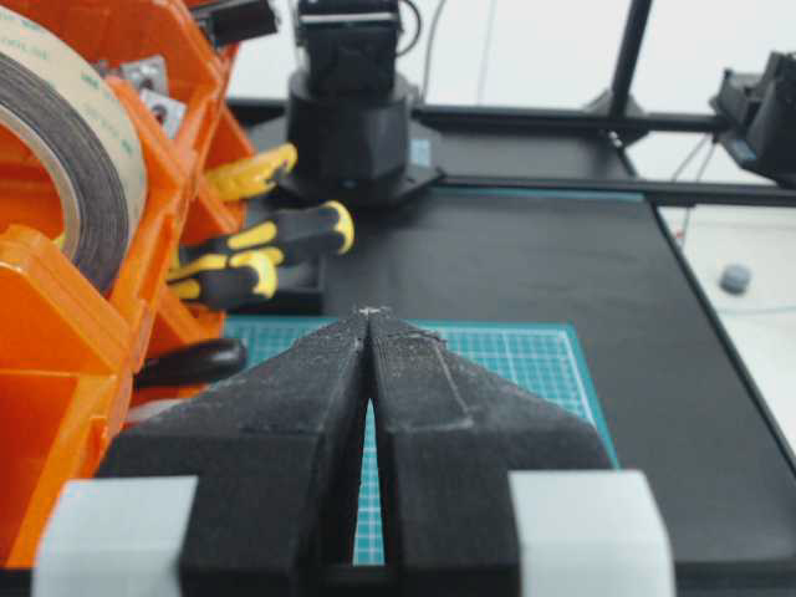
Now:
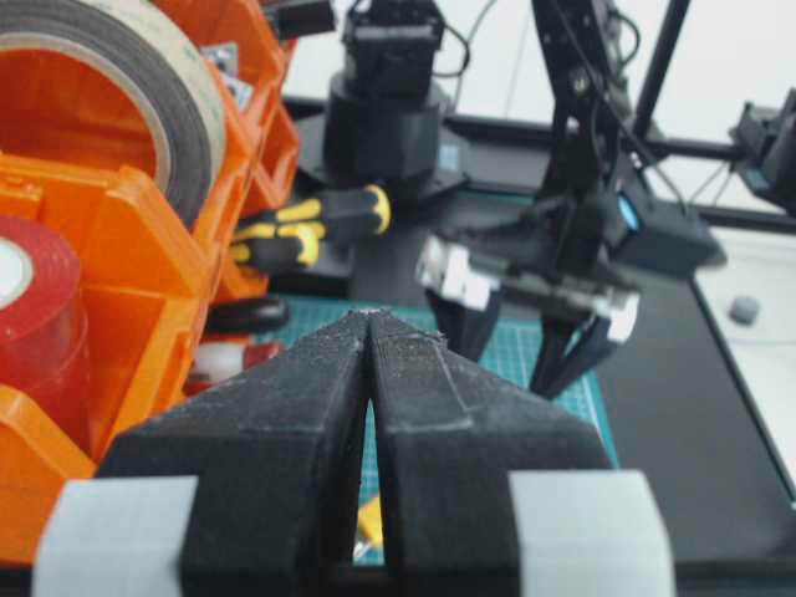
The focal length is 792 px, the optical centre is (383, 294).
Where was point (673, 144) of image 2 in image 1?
[653, 119]
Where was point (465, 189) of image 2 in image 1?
[440, 185]
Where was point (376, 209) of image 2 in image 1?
[337, 227]
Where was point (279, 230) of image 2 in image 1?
[231, 260]
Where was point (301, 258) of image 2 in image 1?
[257, 289]
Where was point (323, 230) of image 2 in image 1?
[281, 255]
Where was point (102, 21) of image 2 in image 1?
out of view
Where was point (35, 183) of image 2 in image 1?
out of view
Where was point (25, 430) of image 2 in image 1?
out of view
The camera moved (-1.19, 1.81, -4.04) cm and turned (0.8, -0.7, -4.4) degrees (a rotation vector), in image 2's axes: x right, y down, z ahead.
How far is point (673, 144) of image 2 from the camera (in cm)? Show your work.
In image 1: (653, 119)
Lens distortion: small
Without the rotation = (653, 119) rotated by (-0.8, 0.7, 4.4) degrees = (675, 151)
Parallax in y = 151 - 144 = 7 px, too small to triangulate
Depth ~ 91.2 cm
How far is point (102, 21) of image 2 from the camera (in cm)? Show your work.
In image 1: out of view, so can't triangulate
Depth ~ 33.8 cm
